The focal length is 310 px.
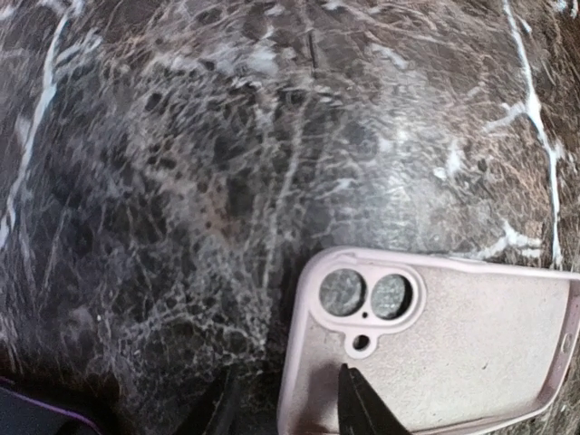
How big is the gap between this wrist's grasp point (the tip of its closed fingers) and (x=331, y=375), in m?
0.014

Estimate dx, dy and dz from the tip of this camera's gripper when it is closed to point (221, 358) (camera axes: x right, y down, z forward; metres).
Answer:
(-0.023, -0.008, 0.002)

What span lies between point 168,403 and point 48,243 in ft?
0.233

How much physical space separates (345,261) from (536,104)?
0.425 feet

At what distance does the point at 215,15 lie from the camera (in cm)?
9.7

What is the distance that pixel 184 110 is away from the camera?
0.095m

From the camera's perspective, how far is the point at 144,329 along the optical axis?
9.2cm

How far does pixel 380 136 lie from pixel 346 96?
18 millimetres

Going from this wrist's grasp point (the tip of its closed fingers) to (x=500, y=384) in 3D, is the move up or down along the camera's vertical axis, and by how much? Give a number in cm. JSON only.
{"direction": "down", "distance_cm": 2.3}

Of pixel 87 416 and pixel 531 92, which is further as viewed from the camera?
pixel 531 92

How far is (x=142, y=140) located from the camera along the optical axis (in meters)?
0.093

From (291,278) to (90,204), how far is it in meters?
0.072

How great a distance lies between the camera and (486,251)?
106 mm

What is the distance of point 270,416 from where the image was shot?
9.3 cm

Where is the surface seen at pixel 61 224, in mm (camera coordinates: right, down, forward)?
(-77, 2, 89)

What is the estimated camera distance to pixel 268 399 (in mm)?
95

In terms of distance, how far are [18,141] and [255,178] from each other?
9.5 cm

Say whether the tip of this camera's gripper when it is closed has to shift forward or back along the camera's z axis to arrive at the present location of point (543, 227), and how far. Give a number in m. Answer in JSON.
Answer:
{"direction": "forward", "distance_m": 0.018}

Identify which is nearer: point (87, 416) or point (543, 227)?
point (87, 416)

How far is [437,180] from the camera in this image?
4.10 inches

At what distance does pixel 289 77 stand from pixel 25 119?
4.06 inches

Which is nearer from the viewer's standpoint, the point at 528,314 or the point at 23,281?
the point at 23,281

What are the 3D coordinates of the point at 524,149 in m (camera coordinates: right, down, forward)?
(0.110, -0.031, 0.110)

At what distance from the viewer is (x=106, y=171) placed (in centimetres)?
9.2

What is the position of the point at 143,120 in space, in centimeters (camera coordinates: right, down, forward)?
(-4.6, -3.3, 9.3)
